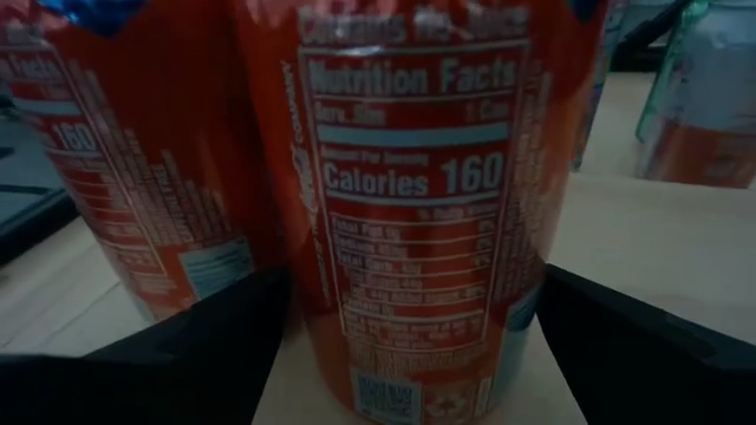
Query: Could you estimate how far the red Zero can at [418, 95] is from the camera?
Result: It's roughly 5.0 cm from the lens.
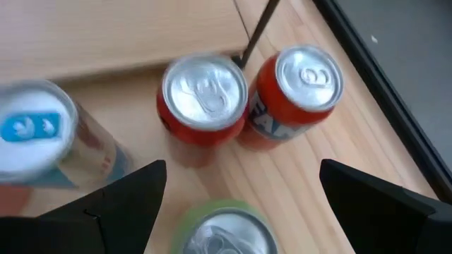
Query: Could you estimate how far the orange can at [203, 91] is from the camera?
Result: It's roughly 13.8 cm from the lens.
